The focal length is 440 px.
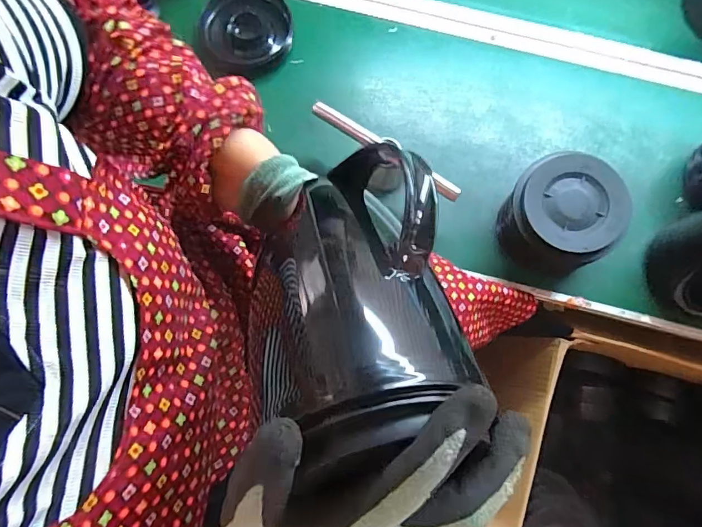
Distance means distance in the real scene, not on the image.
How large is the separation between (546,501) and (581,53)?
62.3 centimetres

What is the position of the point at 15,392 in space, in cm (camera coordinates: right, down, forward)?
(-16.5, 6.4, 22.1)

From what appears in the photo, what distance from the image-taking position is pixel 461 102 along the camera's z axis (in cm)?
61.4

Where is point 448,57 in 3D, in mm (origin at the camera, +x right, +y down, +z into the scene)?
(137, -286, 626)

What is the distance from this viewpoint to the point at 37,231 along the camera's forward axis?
232 mm

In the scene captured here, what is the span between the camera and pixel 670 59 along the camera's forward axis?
2.000ft

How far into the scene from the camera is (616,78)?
61.6cm

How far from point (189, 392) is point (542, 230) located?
0.382 m

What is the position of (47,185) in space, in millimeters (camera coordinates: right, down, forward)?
(-158, -40, 237)

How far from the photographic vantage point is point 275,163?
0.340 m

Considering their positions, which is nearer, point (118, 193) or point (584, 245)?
point (118, 193)

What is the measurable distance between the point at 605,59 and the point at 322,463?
2.222 feet

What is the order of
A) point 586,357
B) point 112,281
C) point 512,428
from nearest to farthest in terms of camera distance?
point 512,428
point 112,281
point 586,357

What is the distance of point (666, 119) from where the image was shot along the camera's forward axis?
0.603 m

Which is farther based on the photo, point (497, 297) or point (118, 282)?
point (497, 297)

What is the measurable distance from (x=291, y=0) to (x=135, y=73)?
383mm

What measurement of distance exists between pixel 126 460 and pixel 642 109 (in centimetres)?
71.1

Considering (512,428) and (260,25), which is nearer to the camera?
(512,428)

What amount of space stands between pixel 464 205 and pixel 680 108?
0.330m

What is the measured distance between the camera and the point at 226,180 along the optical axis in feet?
1.153

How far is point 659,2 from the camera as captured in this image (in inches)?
25.40

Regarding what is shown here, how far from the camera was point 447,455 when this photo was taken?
0.170 meters

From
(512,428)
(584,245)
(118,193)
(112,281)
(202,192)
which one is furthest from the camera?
(584,245)
